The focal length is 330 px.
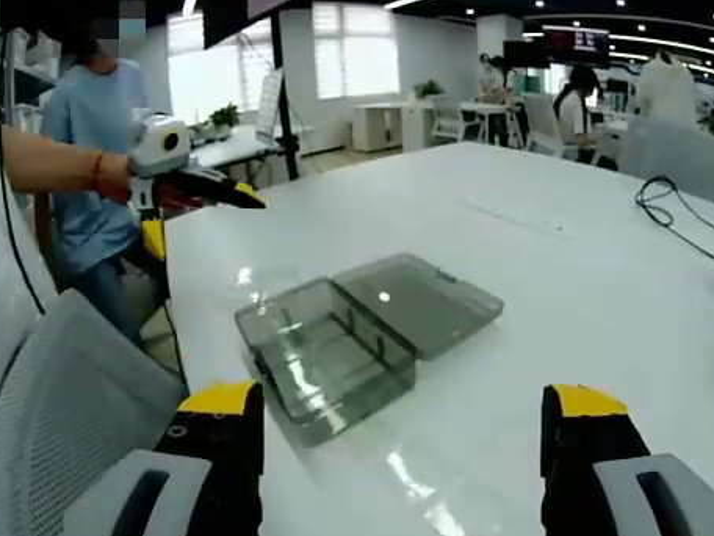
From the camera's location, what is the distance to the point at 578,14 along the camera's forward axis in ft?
11.437

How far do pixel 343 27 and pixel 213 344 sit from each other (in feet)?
18.988

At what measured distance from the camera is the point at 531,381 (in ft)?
0.842

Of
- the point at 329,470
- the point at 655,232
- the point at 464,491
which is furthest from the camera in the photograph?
the point at 655,232

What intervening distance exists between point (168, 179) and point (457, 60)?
275.11 inches

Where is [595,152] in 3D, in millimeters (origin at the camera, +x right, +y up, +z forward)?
(1522, 728, 1634)

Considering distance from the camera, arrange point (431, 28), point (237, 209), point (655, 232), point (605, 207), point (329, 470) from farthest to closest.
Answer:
point (431, 28) > point (237, 209) > point (605, 207) > point (655, 232) > point (329, 470)

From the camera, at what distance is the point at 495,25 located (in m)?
4.510

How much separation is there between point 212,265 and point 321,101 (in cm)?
507.3

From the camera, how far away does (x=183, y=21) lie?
3.486 meters

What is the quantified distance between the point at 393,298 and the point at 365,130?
15.851ft

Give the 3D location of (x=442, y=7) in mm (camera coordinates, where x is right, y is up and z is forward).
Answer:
(1414, 4818, 4594)

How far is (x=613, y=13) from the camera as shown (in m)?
2.935

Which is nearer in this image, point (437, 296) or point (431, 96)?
point (437, 296)

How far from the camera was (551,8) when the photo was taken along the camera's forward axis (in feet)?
12.002

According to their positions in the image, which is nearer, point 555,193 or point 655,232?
point 655,232

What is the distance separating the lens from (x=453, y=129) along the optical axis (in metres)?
3.389

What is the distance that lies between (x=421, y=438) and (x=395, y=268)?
0.224m

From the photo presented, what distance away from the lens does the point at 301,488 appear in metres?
0.206

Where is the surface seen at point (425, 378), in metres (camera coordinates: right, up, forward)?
(0.060, -0.102, 0.287)

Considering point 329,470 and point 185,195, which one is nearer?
point 329,470

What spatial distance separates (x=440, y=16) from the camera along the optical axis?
4.848 meters

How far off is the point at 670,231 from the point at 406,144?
392.4 cm
